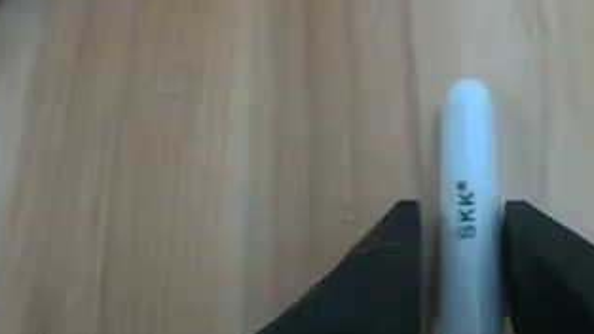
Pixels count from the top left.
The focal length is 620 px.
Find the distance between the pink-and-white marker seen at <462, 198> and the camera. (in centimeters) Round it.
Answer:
10 cm
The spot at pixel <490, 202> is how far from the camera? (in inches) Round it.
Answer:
4 in
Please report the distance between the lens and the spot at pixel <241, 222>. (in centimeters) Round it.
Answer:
12 cm
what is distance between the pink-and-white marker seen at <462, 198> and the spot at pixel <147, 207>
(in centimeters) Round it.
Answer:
6 cm
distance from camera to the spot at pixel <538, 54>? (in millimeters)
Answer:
120 mm
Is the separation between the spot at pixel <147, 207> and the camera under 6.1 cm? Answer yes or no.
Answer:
no
